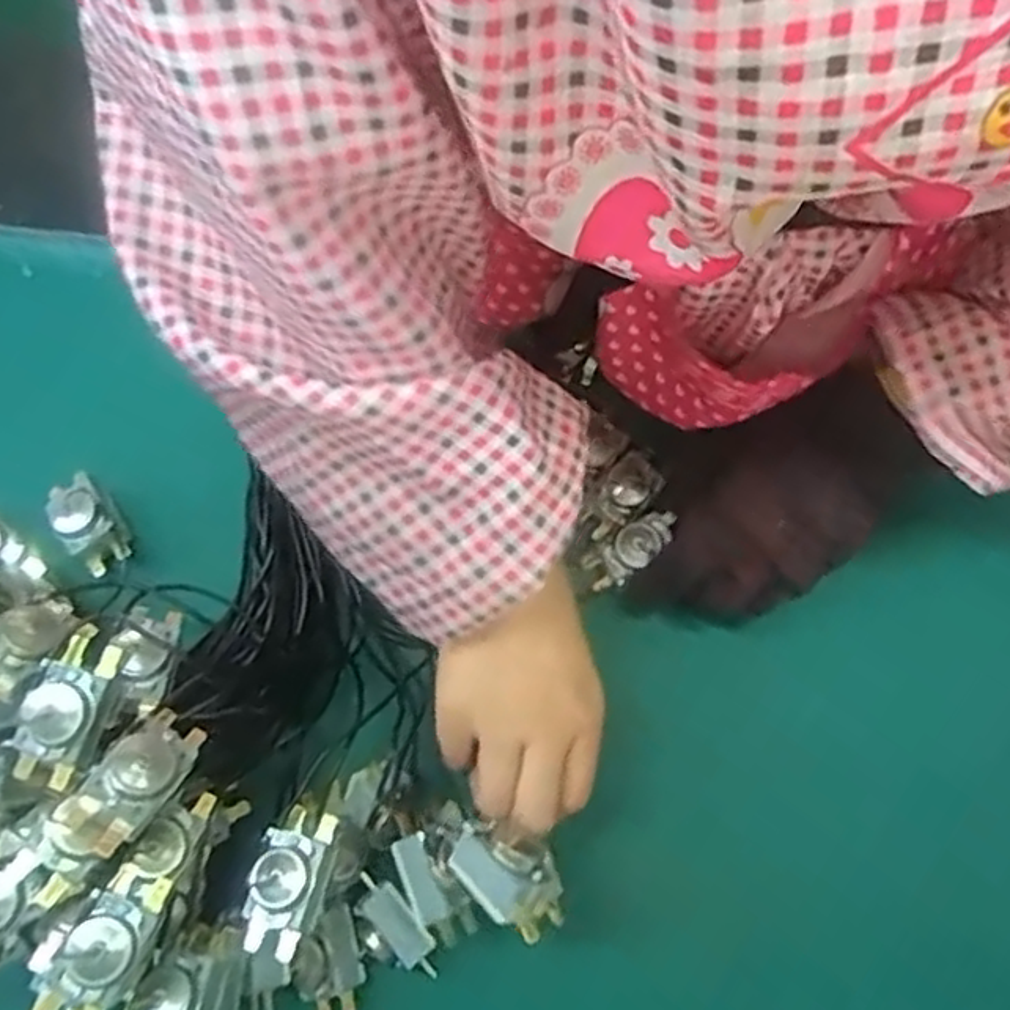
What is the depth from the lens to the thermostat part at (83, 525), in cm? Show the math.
Edges: (53, 486), (109, 570)
Physical size parallel to the image plane ≈ 5.3 cm
Size in the image = √((109 - 53)² + (570 - 486)²) = 101 px
Focal length ≈ 950 px
Depth = focal length · physical size / size in the image = 950 · 5.3 / 101 = 49.9 cm
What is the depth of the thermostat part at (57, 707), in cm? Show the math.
Edges: (102, 627), (26, 783)
Physical size parallel to the image plane ≈ 7.1 cm
Size in the image = √((102 - 26)² + (783 - 627)²) = 174 px
Depth = focal length · physical size / size in the image = 950 · 7.1 / 174 = 38.8 cm
